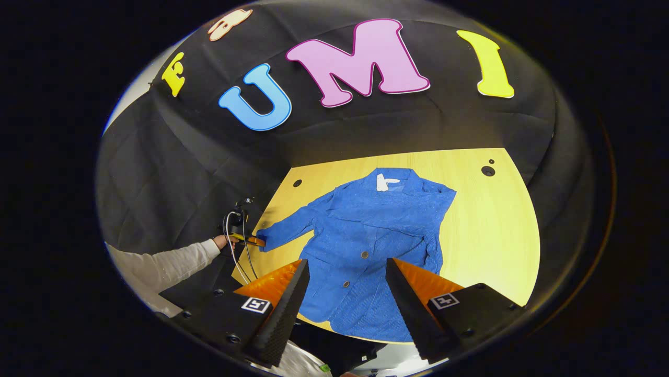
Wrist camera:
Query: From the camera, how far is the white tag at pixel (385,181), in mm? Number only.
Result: 582
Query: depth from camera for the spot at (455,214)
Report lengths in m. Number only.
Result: 0.384
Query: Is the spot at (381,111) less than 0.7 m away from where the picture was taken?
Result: Yes.
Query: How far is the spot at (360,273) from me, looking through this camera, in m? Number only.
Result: 0.388
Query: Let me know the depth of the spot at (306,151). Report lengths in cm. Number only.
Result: 76.9
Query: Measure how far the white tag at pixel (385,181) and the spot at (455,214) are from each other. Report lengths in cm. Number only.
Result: 27.9
